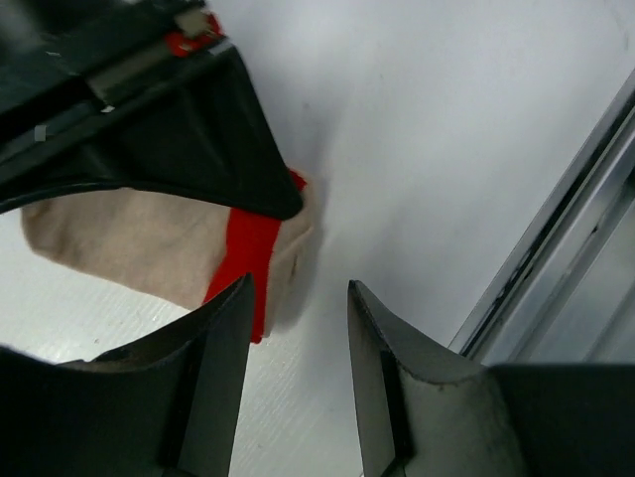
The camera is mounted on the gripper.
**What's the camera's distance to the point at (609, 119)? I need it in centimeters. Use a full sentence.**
In this image, the depth of the point at (609, 119) is roughly 20.2 centimeters.

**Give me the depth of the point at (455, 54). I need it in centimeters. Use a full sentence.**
Relative to the camera, the point at (455, 54) sits at a depth of 21.3 centimeters.

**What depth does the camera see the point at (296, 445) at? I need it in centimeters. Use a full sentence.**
Measured from the camera, the point at (296, 445) is 19.8 centimeters away.

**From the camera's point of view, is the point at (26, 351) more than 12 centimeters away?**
Yes.

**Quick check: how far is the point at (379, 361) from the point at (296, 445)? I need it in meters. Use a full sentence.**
The segment joining the point at (379, 361) and the point at (296, 445) has a length of 0.148 meters.

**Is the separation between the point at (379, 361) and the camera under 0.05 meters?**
No.

